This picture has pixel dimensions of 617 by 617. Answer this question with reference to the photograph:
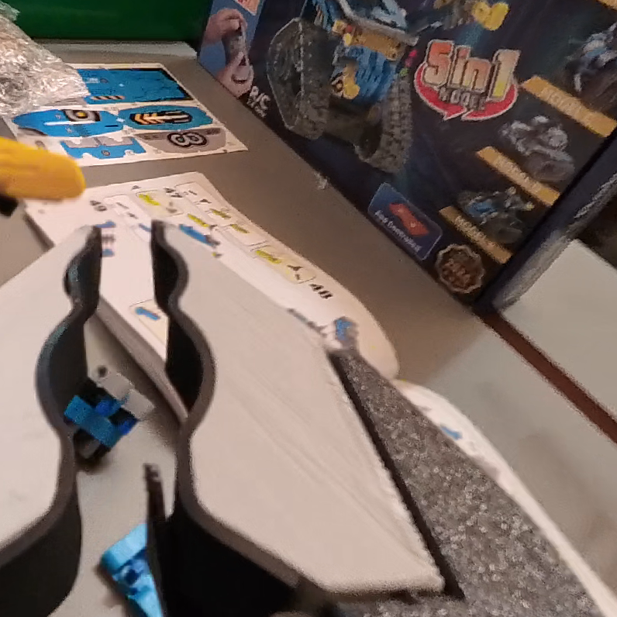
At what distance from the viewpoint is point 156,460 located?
0.813 ft

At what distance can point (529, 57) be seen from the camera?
0.355m

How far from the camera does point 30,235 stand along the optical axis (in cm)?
30.4

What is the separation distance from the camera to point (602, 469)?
37.1cm

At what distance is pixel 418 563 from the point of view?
0.236ft

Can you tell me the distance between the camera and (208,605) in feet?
0.250

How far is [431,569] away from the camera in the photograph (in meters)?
0.072
